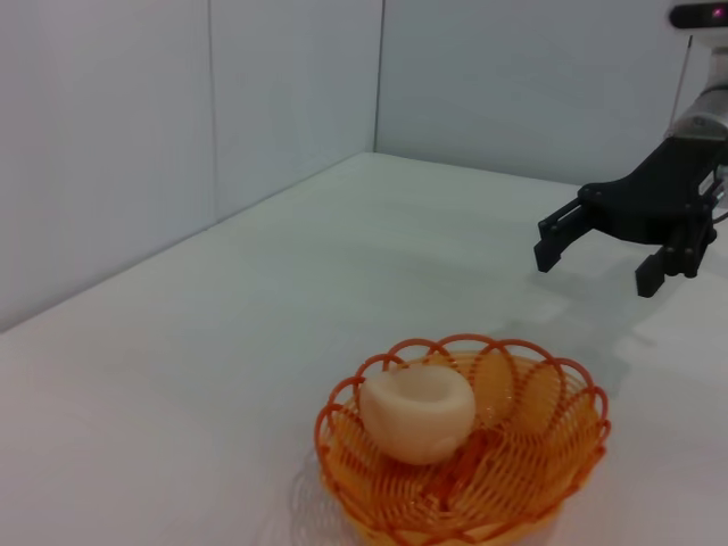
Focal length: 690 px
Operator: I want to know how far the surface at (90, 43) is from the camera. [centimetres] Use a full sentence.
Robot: Measured from the camera, the surface at (90, 43) is 49.6 centimetres away.
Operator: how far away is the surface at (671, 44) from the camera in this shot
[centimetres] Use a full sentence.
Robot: The depth of the surface at (671, 44) is 79.1 centimetres.
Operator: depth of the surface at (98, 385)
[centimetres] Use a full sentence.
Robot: Measured from the camera, the surface at (98, 385) is 43.8 centimetres away.
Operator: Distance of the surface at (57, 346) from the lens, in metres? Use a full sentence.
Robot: The camera sees the surface at (57, 346) at a depth of 0.475 metres.
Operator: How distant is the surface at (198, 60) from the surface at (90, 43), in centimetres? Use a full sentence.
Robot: The vector from the surface at (90, 43) to the surface at (198, 60) has a length of 11.9 centimetres.
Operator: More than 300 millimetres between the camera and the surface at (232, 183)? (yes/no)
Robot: Yes
